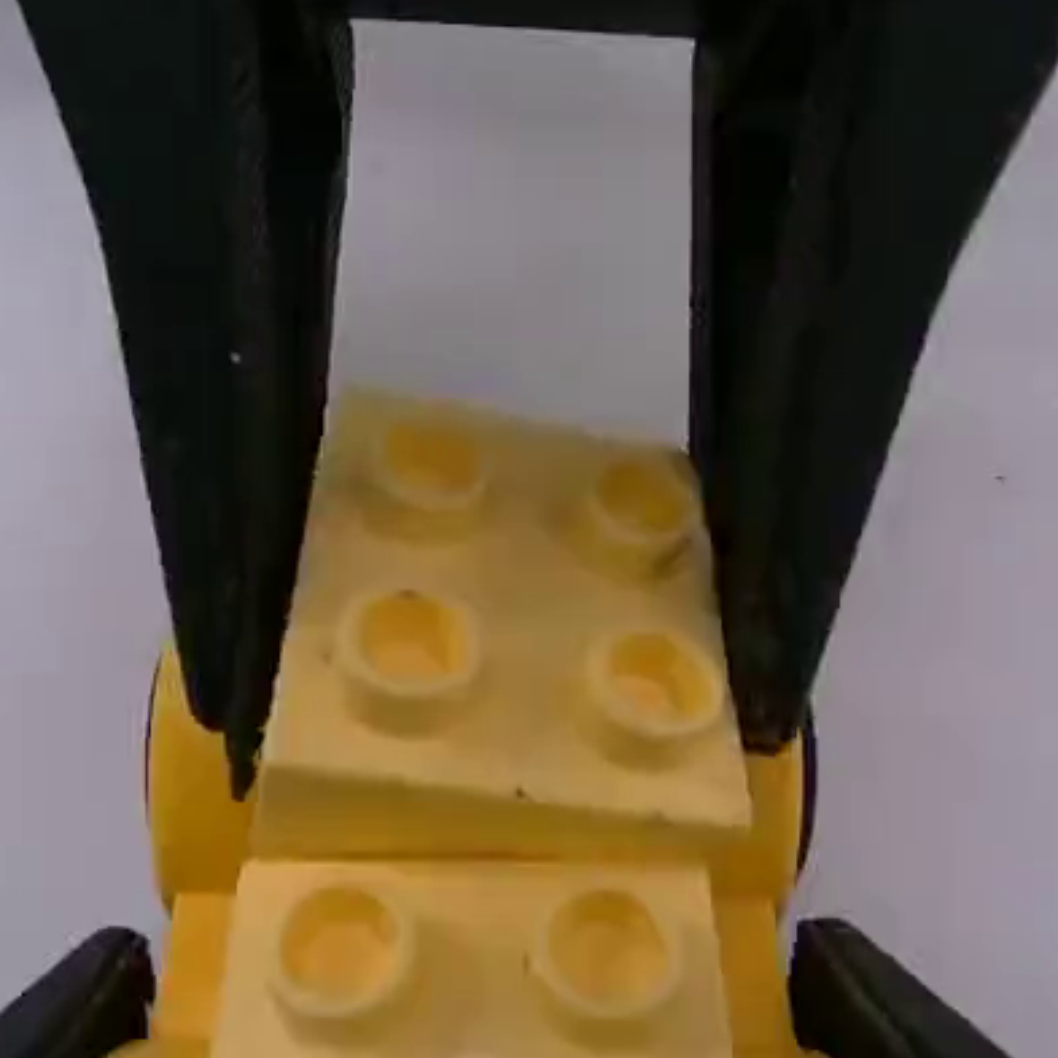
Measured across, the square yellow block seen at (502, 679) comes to 31 mm.
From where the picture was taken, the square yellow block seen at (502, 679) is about 72 mm away.
